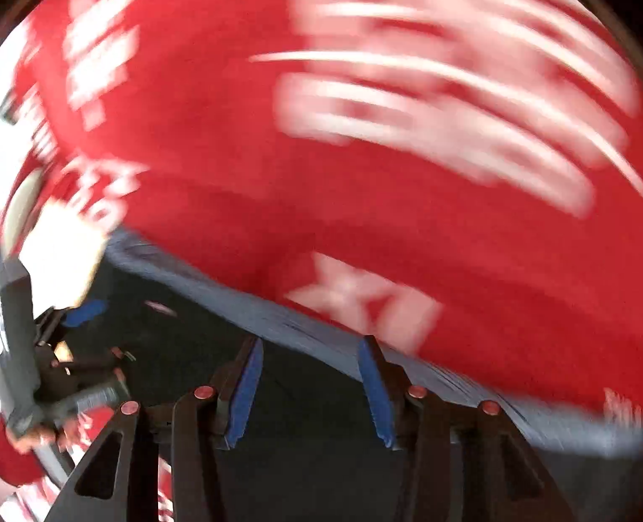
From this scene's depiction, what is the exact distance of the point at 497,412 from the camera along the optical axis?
0.198 ft

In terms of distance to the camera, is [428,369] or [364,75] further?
[428,369]

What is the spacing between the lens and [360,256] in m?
0.226

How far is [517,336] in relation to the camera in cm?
16.6

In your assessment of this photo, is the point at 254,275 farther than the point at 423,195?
Yes

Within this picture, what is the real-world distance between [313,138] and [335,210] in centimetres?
7.1

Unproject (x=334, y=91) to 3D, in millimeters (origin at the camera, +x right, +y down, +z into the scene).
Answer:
(7, -88, 113)

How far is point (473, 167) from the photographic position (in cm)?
10.9

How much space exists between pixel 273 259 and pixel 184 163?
0.472ft

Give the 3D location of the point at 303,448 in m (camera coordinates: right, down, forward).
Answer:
(-0.012, 0.141, 0.159)

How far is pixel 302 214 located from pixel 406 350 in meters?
0.147

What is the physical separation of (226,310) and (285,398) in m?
0.087

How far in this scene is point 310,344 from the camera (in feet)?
0.583

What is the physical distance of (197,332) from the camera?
8.14 inches

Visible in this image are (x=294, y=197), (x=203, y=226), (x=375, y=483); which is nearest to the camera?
(x=375, y=483)

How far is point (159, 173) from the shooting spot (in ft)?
0.952

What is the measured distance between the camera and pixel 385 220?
18.6 cm

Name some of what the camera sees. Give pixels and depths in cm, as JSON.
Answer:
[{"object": "waistband", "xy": [463, 382], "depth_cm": 13.7}, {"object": "pants", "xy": [308, 453], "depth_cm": 15.6}, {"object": "small label", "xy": [160, 308], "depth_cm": 22.0}]
